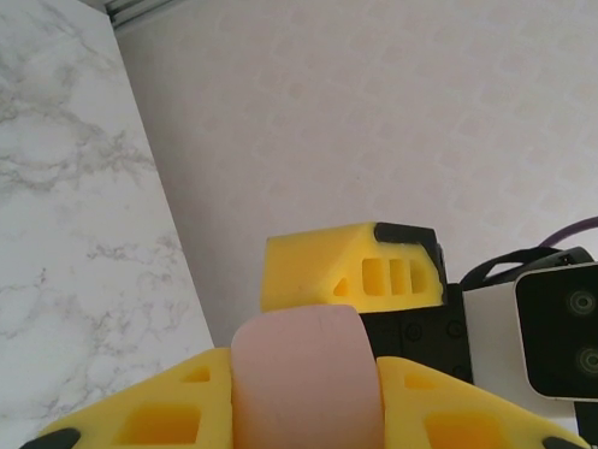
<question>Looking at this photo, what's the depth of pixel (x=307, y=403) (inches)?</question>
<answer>2.9 in</answer>
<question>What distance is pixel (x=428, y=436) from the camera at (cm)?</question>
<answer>7.0 cm</answer>
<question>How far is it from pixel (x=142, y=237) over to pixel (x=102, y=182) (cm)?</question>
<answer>9.0 cm</answer>
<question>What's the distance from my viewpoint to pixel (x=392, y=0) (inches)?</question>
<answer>26.8 in</answer>
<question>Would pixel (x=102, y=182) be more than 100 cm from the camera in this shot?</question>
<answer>no</answer>
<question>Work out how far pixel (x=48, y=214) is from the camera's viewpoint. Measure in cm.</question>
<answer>48.9 cm</answer>
